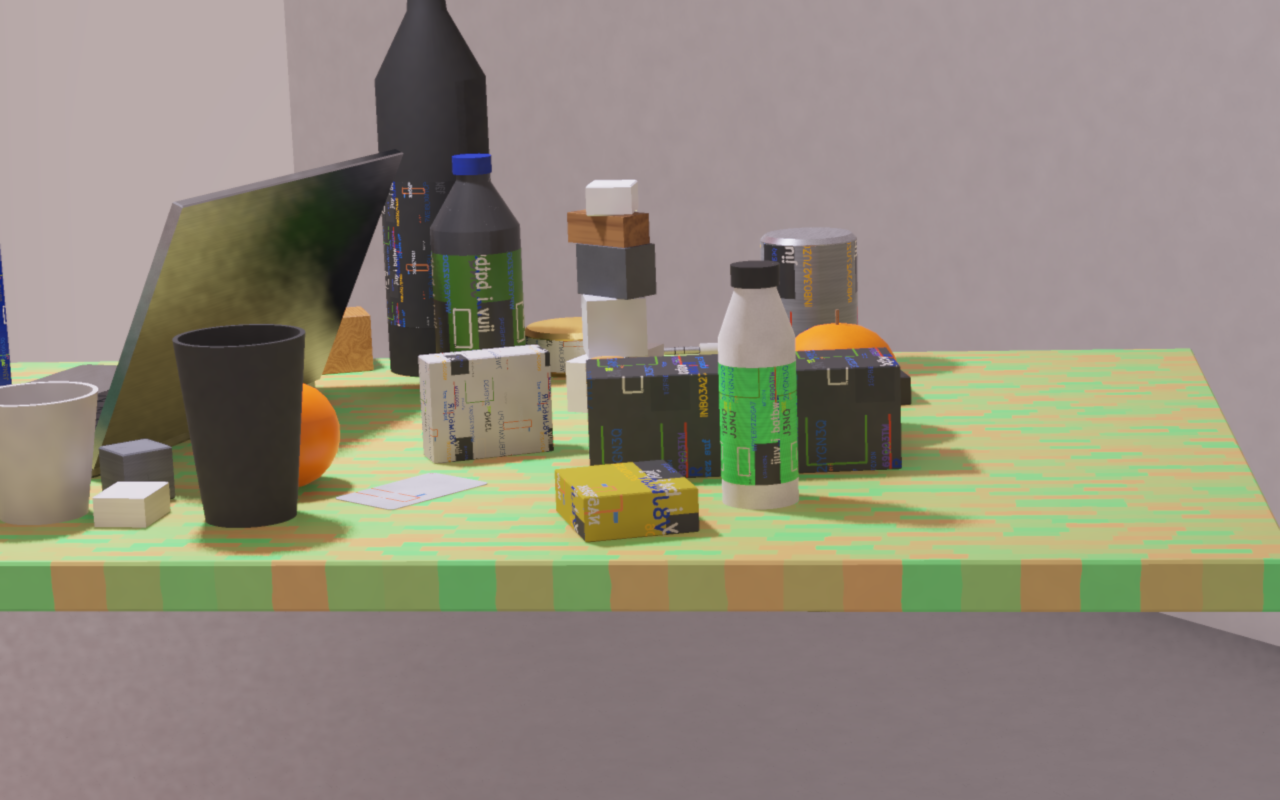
**How much farther than the cup seen at (244,419) is the point at (857,711) from the camera?
A) 2.4 m
B) 1.3 m
C) 4.3 m
D) 0.7 m**
A) 2.4 m

**How much farther than the point at (451,428) is the point at (97,640) from the camera?
A) 1.5 m
B) 2.7 m**
B) 2.7 m

**How much farther than the block seen at (131,504) is the point at (563,389) from the camera?
A) 0.4 m
B) 1.6 m
C) 0.8 m**
A) 0.4 m

**How much farther than the point at (994,395) is the point at (1265,383) from the camera?
A) 4.8 m
B) 2.2 m**
B) 2.2 m

**what depth is the bottle seen at (757,392) at
A) 1.5 m
B) 2.2 m**
A) 1.5 m

**Distance from camera to the point at (111,386): does it exceed 4 m?
A) No
B) Yes**
A) No

**What is the Euclidean distance between the bottle seen at (757,392) and the block seen at (131,504)?
A) 0.6 m
B) 0.8 m
C) 0.4 m**
C) 0.4 m

